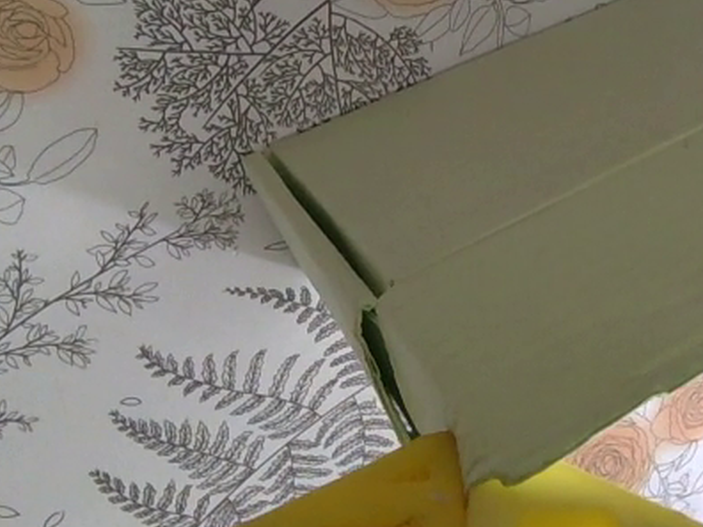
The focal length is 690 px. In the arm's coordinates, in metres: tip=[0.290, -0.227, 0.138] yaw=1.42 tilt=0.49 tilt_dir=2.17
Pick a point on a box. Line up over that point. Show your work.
Box: at (542, 235)
Where the gripper would land: (420, 413)
Gap right in the image ≈ 0.020 m
Gap up in the image ≈ 0.029 m
Image right, in the arm's axes = (cos(yaw), sin(yaw)) = (cos(1.42), sin(1.42)) = (0.150, 0.989)
Image up, in the arm's axes = (-sin(yaw), cos(yaw)) = (-0.989, 0.150)
Move = gap right * image right + gap up * image up = 0.020 * (0.150, 0.989) + 0.029 * (-0.989, 0.150) = (-0.026, 0.024) m
New position = tip + move = (0.290, -0.227) + (-0.026, 0.024) = (0.264, -0.203) m
Distance to move = sqrt((-0.026)^2 + 0.024^2) = 0.035 m
Lined up to begin with (within 0.02 m)? 0.035 >= 0.02, so no
